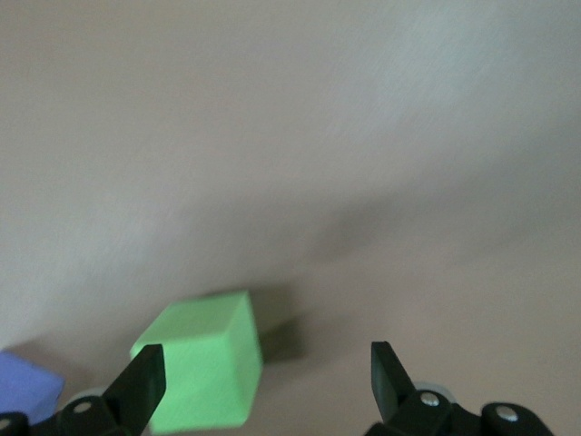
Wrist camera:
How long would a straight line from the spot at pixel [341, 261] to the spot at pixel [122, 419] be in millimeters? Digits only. 165
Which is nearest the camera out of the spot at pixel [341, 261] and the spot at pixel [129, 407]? spot at pixel [129, 407]
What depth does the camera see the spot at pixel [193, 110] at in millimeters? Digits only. 236
